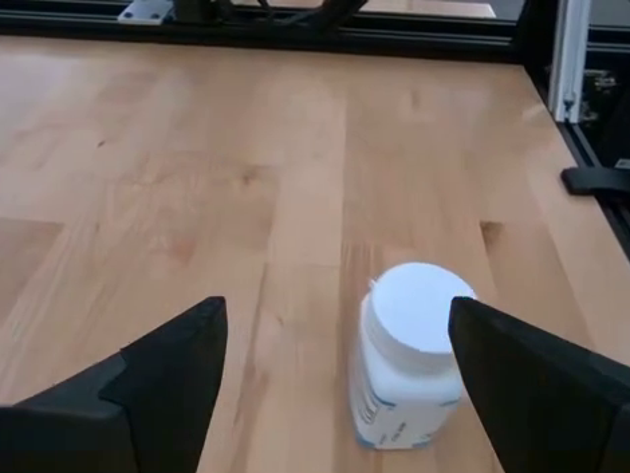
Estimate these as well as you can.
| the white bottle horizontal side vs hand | right |
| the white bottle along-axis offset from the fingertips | 1.1 inches |
